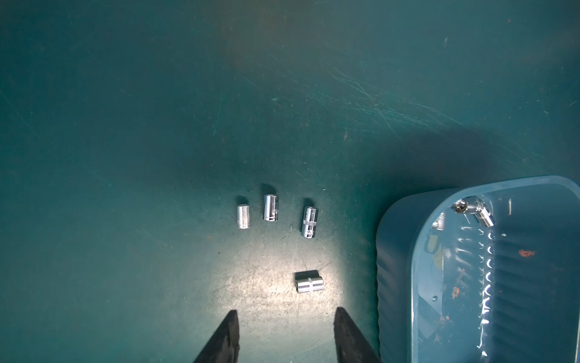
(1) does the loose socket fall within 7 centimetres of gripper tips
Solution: nope
